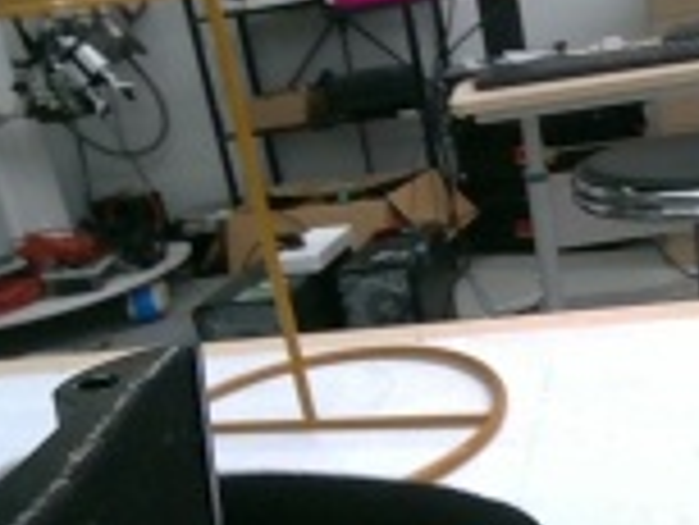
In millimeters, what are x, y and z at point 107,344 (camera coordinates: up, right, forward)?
(-238, -665, 2915)

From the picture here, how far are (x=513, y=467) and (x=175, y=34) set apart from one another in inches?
127.44

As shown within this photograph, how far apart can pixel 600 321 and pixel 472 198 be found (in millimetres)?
2409

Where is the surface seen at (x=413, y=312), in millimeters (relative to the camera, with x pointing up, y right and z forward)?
(-95, 124, 1859)

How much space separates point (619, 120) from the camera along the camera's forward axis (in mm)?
2616

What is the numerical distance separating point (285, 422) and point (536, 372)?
11.0 cm

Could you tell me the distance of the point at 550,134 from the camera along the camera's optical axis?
2.66m

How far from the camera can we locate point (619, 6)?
2985 millimetres

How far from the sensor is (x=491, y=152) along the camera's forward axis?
2810 millimetres

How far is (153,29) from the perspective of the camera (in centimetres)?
344.9

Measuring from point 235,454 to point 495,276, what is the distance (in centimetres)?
231.2

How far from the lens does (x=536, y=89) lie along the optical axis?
4.882 ft

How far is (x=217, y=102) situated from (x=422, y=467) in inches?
118.61

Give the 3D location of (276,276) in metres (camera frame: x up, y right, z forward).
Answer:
(-0.006, -0.027, 0.398)

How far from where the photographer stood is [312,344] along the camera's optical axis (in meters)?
0.52

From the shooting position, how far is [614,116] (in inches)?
102.97

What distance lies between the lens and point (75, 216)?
3.51 meters
